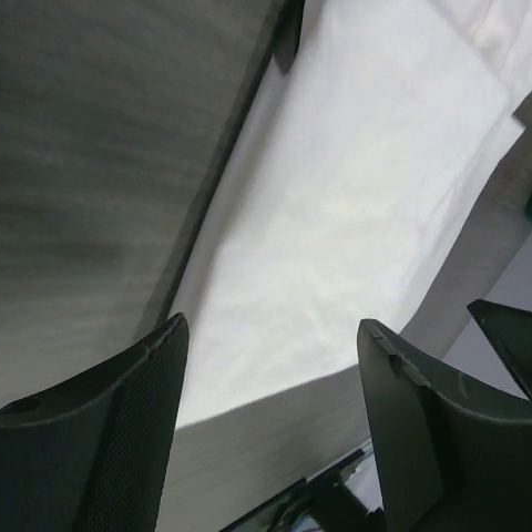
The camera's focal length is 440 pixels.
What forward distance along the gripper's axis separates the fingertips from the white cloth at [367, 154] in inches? 3.2 inches
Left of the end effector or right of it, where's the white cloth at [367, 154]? right
